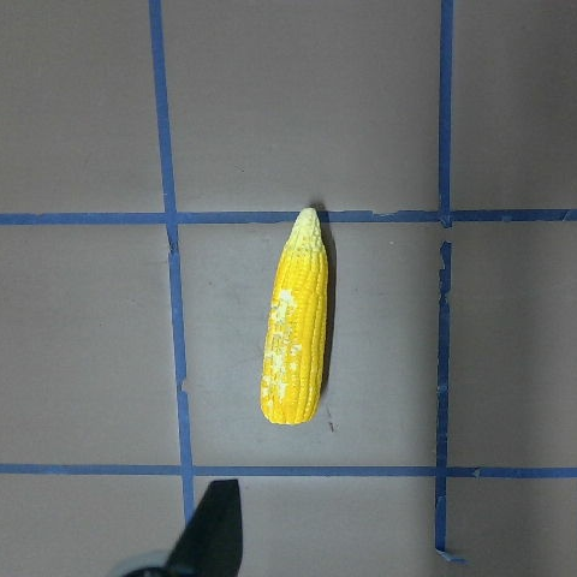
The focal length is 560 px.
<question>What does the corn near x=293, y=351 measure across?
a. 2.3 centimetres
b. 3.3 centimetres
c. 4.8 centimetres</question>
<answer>c. 4.8 centimetres</answer>
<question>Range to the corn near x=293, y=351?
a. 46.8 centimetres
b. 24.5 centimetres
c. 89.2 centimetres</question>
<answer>a. 46.8 centimetres</answer>
